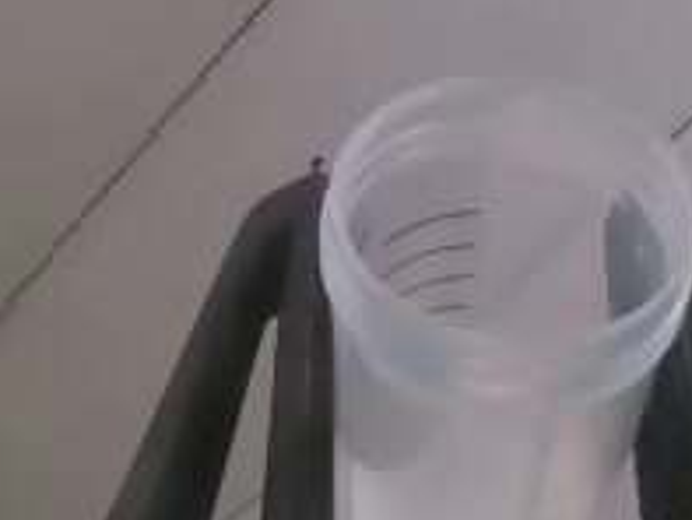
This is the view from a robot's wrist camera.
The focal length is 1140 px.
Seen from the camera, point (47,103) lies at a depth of 4.1 ft.
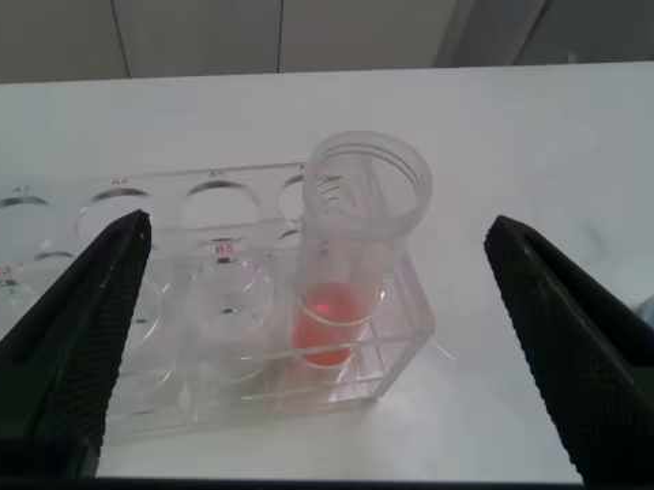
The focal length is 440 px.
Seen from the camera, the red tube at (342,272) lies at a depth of 0.4 ft.
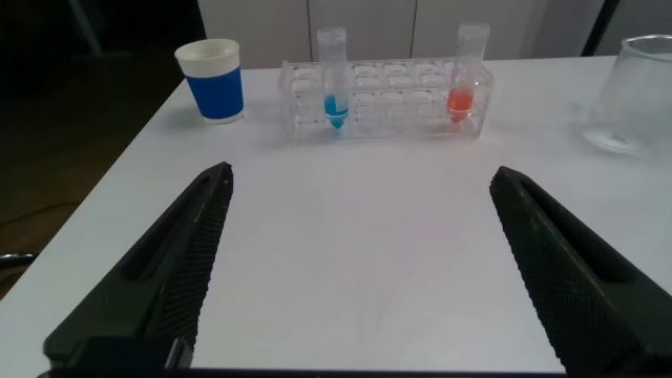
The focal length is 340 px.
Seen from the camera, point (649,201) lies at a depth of 1.1 ft.
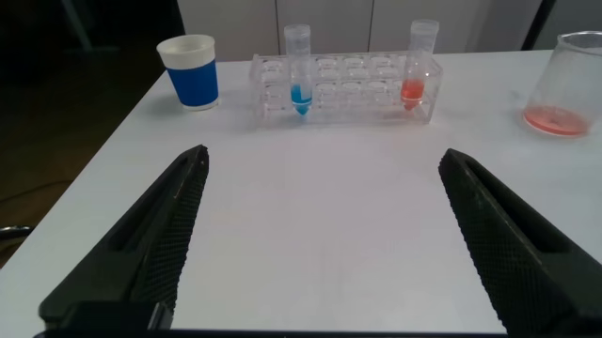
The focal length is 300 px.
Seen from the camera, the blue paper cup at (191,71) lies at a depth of 1.4 ft.
